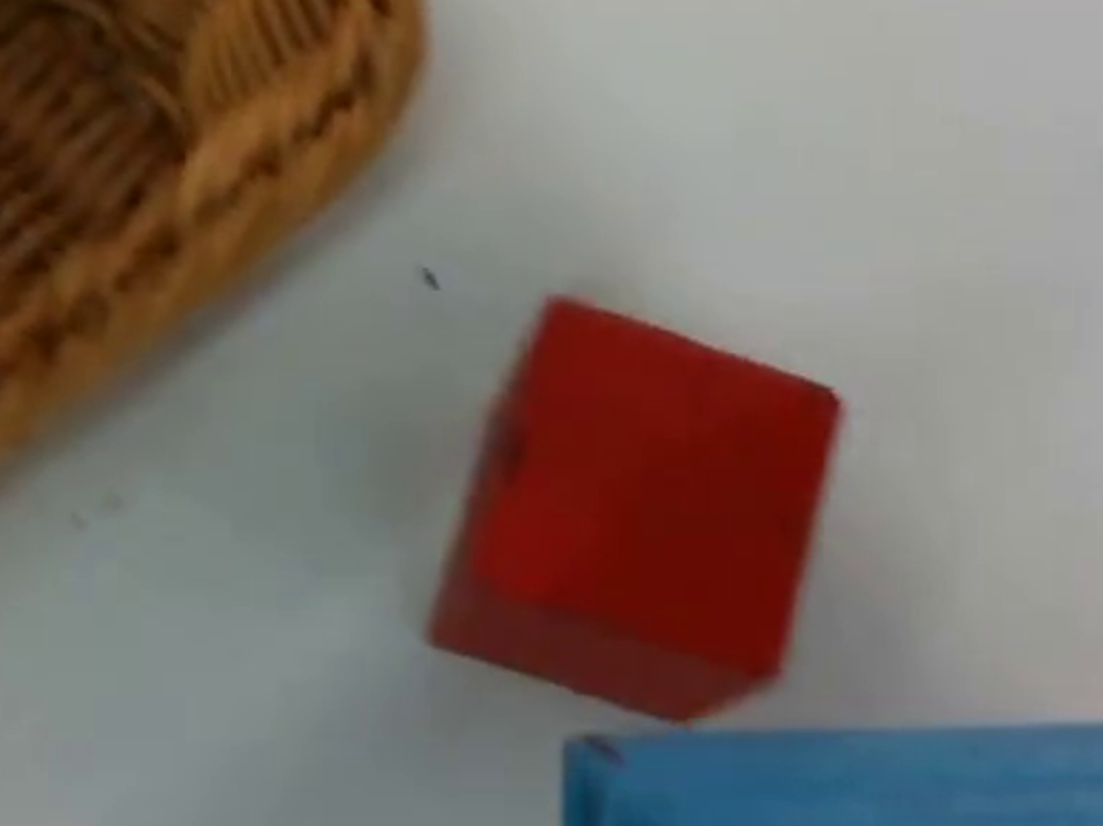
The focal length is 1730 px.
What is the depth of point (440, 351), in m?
0.33
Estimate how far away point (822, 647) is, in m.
0.32
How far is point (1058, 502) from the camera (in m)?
0.33
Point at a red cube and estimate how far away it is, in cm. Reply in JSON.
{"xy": [628, 556], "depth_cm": 26.6}
